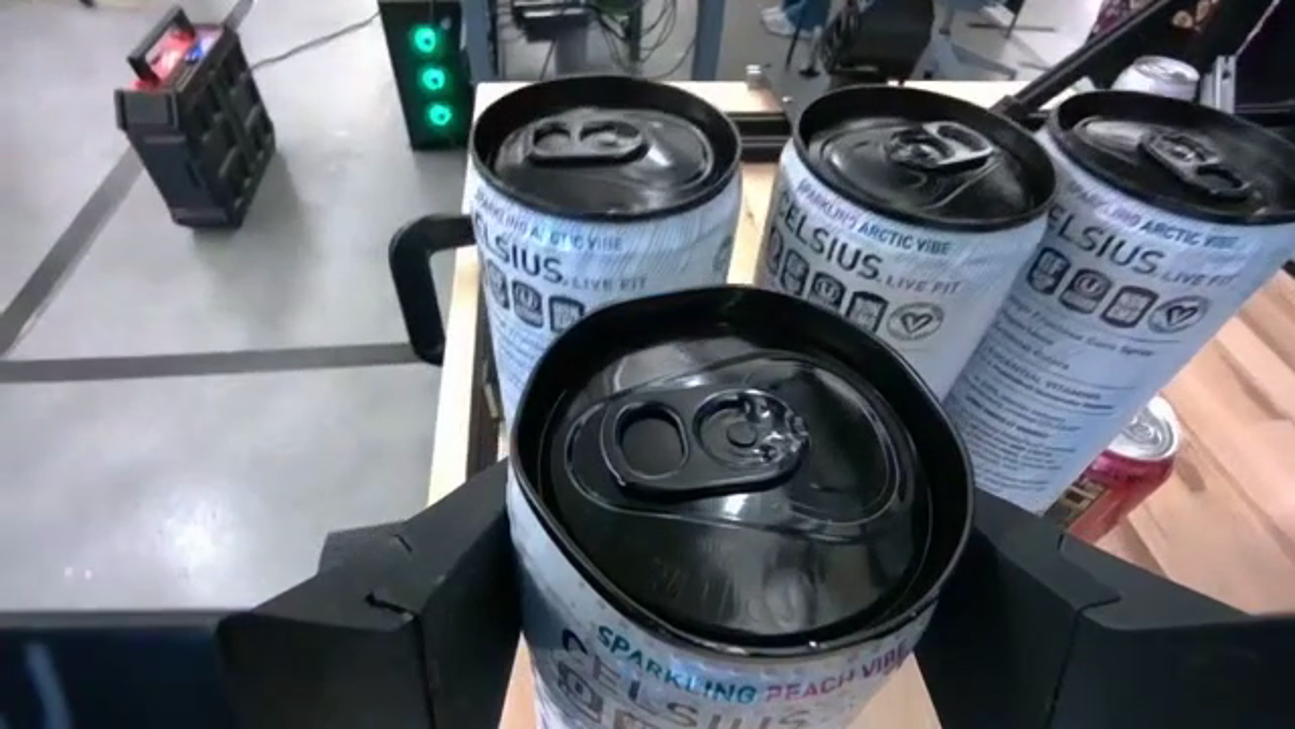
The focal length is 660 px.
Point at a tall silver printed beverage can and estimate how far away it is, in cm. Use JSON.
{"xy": [1170, 215], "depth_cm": 12.8}
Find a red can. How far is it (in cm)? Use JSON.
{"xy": [1130, 468], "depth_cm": 31.2}
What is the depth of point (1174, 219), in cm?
12.8
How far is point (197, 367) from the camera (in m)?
1.57
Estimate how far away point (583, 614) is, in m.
0.07
